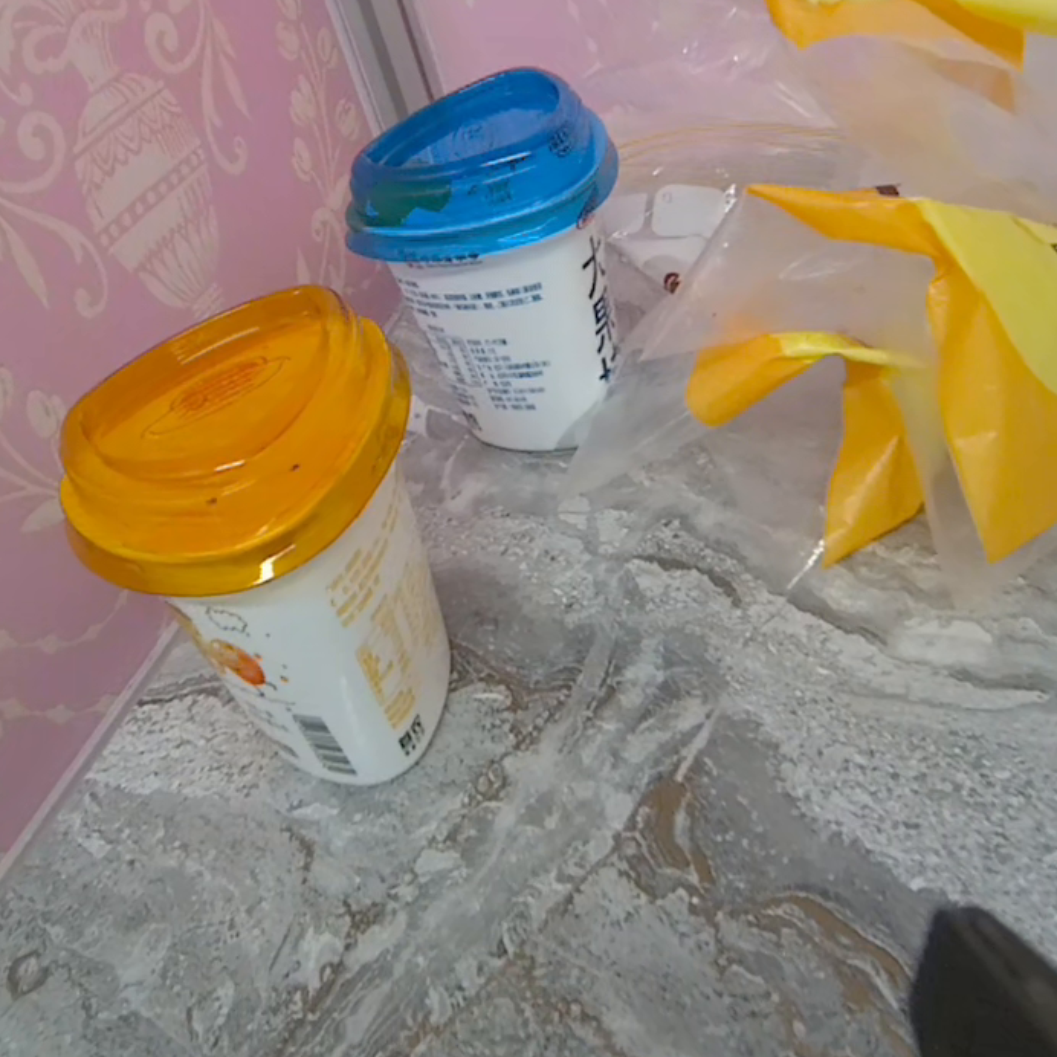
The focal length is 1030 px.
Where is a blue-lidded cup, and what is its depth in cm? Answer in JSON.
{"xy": [472, 194], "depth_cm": 33.9}
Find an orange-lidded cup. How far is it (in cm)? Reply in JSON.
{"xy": [239, 506], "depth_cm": 23.2}
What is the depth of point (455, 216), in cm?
33.5
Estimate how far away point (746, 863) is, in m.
0.239
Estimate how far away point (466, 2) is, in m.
0.597
